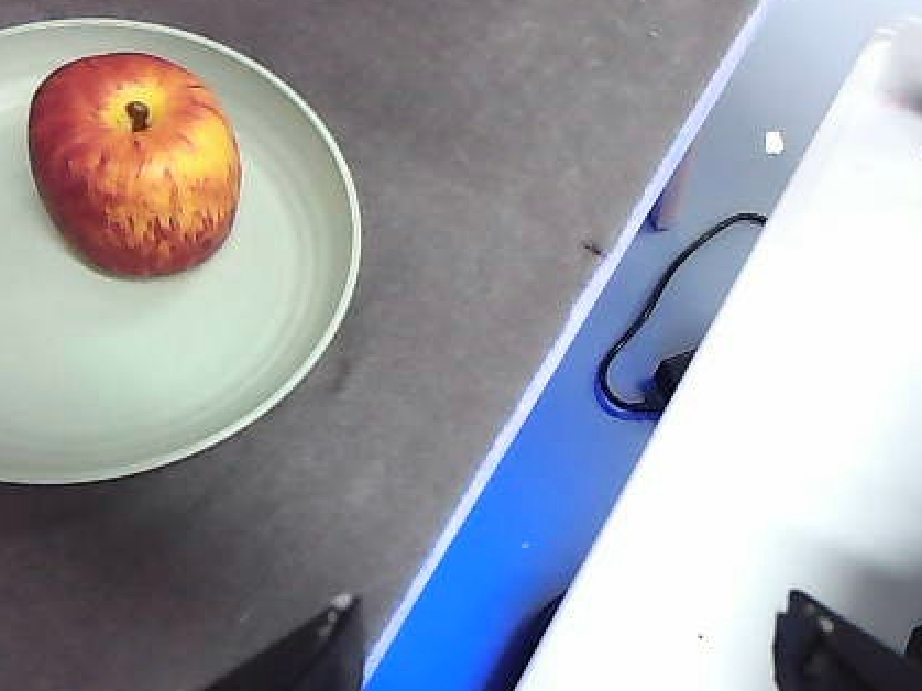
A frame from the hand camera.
Operator: Which side of the apple do I nudge, right or left, so it ends up farther from the middle of the image?
Robot: Right.
Operator: If this photo were printed and then turned round through a full circle, which side would the plate @ <271, 315> be on, right or left?
Robot: Left.
Operator: Suppose a sheet of paper hides the photo's left half. Would most of the apple be hidden?
Robot: Yes.
